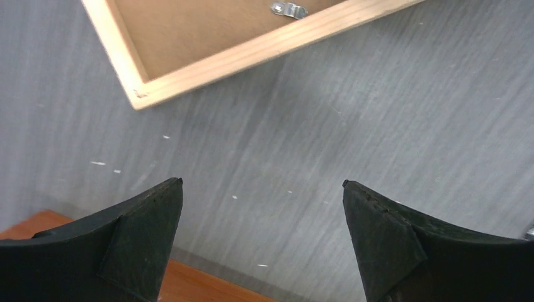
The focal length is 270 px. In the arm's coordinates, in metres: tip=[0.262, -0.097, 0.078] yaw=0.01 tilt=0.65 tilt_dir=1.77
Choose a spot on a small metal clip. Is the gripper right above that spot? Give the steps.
Small metal clip: at (288, 12)
Where the gripper would land: (275, 156)
Gap right in the image ≈ 0.009 m
Gap up in the image ≈ 0.100 m
Image right, in the arm's axes = (cos(yaw), sin(yaw)) = (cos(0.01), sin(0.01)) = (1.000, 0.010)
Image up, in the arm's axes = (-sin(yaw), cos(yaw)) = (-0.010, 1.000)
Move = gap right * image right + gap up * image up = 0.009 * (1.000, 0.010) + 0.100 * (-0.010, 1.000) = (0.008, 0.100) m
New position = tip + move = (0.262, -0.097) + (0.008, 0.100) = (0.270, 0.003) m
Length of the move = sqrt(0.008^2 + 0.100^2) = 0.100 m
Lined up (within 0.02 m)? 0.100 >= 0.02, so no
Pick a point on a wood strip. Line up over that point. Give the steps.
Wood strip: at (189, 285)
Where the gripper would land: (275, 156)
Gap right in the image ≈ -0.068 m
Gap up in the image ≈ -0.108 m
Image right, in the arm's axes = (cos(yaw), sin(yaw)) = (cos(0.01), sin(0.01)) = (1.000, 0.010)
Image up, in the arm's axes = (-sin(yaw), cos(yaw)) = (-0.010, 1.000)
Move = gap right * image right + gap up * image up = -0.068 * (1.000, 0.010) + (-0.108) * (-0.010, 1.000) = (-0.067, -0.109) m
New position = tip + move = (0.262, -0.097) + (-0.067, -0.109) = (0.195, -0.206) m
Length of the move = sqrt((-0.067)^2 + (-0.109)^2) = 0.128 m
Already lined up (within 0.02 m)? 0.128 >= 0.02, so no
